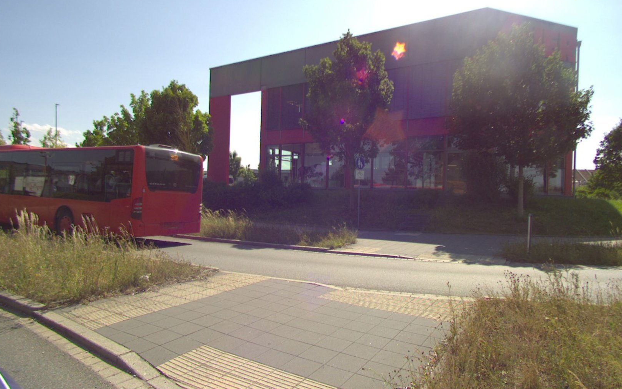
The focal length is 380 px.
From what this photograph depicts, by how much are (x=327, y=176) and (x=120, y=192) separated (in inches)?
734

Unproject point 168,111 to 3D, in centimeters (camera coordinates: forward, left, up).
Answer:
(2462, 920, 523)

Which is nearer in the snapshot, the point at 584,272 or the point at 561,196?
the point at 584,272

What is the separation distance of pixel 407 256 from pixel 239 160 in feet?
157

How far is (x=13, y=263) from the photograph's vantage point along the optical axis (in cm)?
570

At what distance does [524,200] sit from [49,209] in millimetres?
18000

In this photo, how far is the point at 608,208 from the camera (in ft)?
62.5

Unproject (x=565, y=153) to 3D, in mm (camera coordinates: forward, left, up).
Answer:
(14838, -9805, 1526)

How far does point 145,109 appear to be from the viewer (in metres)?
25.4

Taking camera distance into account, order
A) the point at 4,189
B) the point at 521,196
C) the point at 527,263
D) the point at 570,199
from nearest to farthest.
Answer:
the point at 527,263
the point at 4,189
the point at 521,196
the point at 570,199

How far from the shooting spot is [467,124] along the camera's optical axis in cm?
1637

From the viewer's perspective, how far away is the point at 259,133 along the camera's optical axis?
31551 millimetres

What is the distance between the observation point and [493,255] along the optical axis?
10534 millimetres

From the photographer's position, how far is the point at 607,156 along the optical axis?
39.0 m

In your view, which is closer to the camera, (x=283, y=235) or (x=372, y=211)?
(x=283, y=235)

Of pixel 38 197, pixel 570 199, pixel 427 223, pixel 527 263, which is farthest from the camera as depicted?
pixel 570 199

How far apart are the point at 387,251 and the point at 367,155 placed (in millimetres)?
9779

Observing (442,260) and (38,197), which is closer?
(442,260)

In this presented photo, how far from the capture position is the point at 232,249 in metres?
11.3

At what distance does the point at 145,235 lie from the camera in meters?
9.95

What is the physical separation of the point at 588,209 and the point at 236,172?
44820 mm

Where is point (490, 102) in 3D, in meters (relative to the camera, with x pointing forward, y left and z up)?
(14.89, -6.96, 3.47)

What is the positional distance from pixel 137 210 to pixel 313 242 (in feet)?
16.8
